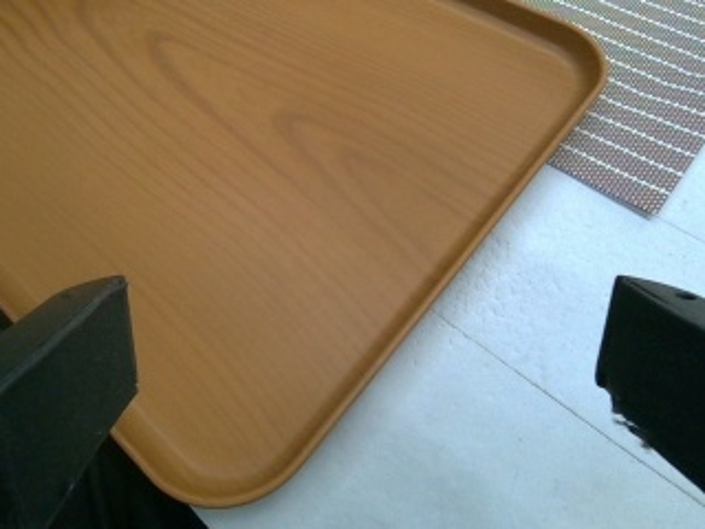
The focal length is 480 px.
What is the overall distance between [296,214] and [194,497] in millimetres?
113

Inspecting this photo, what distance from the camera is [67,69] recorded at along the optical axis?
0.811 feet

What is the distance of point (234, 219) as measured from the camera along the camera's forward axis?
0.202 meters

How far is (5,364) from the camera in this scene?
0.189ft

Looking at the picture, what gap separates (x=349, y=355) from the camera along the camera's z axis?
0.576 feet

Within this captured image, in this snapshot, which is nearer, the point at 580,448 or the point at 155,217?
the point at 580,448

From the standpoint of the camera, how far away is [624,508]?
0.515ft

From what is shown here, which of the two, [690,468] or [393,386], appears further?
[393,386]

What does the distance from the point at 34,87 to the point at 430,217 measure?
0.219 meters

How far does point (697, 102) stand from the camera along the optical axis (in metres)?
0.232

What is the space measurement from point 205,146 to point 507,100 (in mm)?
144

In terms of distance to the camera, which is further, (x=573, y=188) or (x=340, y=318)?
(x=573, y=188)

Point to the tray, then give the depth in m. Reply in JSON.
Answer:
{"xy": [241, 221], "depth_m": 0.202}

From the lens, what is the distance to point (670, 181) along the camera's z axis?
0.213m

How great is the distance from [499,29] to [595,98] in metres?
0.065

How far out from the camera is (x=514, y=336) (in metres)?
0.182

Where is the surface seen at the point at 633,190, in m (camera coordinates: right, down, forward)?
(0.119, -0.031, 0.211)

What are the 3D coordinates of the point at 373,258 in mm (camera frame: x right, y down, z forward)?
(8, -2, 193)
